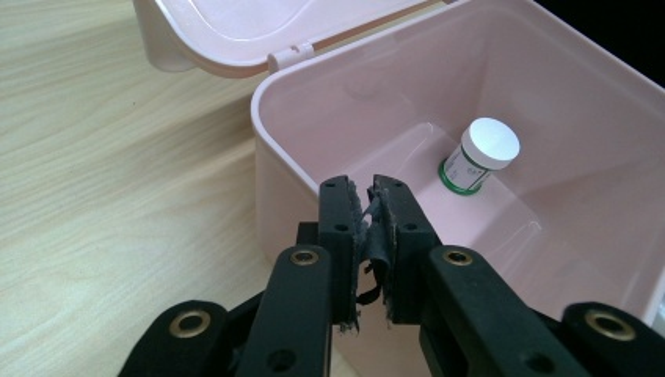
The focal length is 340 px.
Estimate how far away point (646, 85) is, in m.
0.20
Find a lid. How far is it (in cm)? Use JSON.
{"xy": [181, 19], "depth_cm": 16.8}
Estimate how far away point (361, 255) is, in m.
0.08
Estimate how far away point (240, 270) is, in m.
0.22
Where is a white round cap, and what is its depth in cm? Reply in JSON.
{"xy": [490, 142], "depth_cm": 24.8}
